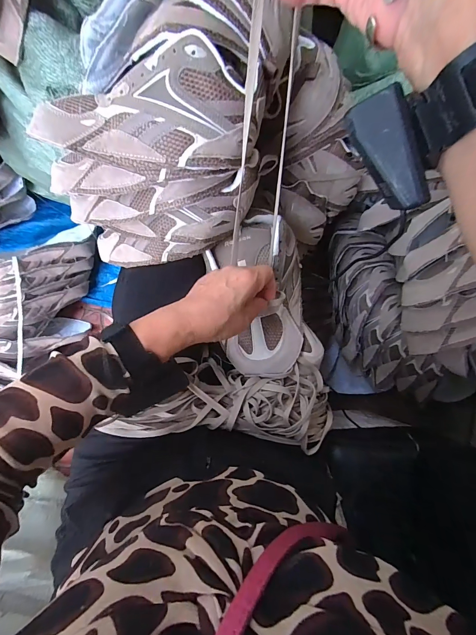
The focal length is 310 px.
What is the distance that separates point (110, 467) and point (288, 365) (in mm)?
237

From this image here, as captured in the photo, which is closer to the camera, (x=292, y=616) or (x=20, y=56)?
(x=292, y=616)

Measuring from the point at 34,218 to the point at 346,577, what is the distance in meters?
0.971

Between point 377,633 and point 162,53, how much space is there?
1.337 ft

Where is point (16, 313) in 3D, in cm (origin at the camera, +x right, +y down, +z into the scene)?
(-49.7, -0.9, 69.0)

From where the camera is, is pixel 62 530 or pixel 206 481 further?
pixel 62 530

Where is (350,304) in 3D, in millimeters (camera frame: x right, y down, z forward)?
(233, -27, 635)

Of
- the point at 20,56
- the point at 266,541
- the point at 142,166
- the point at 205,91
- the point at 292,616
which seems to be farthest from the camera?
the point at 20,56

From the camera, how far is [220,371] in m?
0.406

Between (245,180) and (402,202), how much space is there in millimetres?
193

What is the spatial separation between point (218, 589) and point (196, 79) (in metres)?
0.360

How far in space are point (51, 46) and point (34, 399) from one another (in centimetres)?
43.9

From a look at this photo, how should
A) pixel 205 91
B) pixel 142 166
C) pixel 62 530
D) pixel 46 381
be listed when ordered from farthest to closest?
1. pixel 62 530
2. pixel 142 166
3. pixel 205 91
4. pixel 46 381

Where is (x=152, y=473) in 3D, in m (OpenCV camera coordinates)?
(-0.087, 0.158, 0.312)

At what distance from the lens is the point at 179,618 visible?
0.484 feet

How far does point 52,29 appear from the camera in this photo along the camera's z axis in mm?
383

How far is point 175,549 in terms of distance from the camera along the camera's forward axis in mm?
170

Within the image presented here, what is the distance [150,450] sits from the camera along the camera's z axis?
0.334 metres

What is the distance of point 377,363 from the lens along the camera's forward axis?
25.84 inches

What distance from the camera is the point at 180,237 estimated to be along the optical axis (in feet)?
1.169

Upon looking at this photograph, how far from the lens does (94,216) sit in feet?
1.216

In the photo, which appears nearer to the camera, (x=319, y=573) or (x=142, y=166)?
(x=319, y=573)

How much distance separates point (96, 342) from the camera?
0.250m
